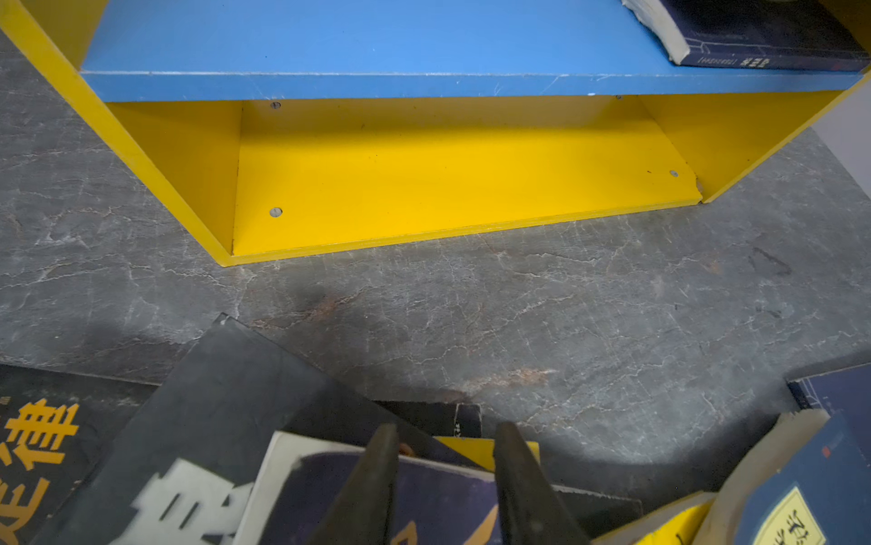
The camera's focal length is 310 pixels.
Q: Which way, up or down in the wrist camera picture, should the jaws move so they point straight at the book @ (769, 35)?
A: up
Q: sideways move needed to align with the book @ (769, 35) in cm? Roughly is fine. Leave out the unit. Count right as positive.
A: 23
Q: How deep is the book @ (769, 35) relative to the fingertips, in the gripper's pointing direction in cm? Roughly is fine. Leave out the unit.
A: 19
